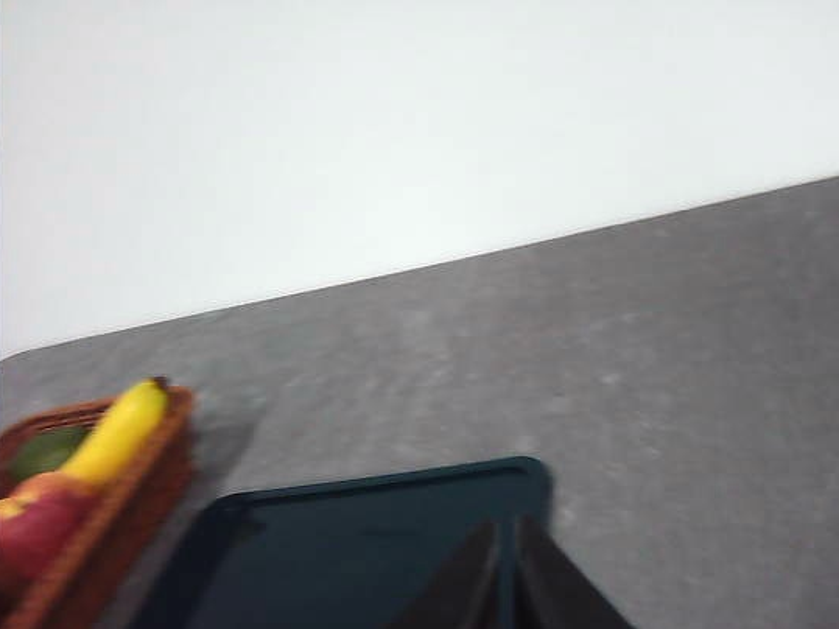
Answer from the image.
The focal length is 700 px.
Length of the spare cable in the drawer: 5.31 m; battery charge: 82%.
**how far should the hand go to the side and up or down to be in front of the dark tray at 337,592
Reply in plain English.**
Go 99mm to the left and 203mm down.

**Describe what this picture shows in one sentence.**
A wicker basket holding a banana and other fruit sits beside a dark tray on a gray surface, with a plain white background behind and blurry gripper fingers at the bottom edge.

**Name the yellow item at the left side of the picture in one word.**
Banana

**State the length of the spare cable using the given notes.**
5.31 m

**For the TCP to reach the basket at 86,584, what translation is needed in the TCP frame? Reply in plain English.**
265mm to the left, 216mm down and 265mm forward to get there.

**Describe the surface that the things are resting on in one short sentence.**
They rest on a mottled gray surface.

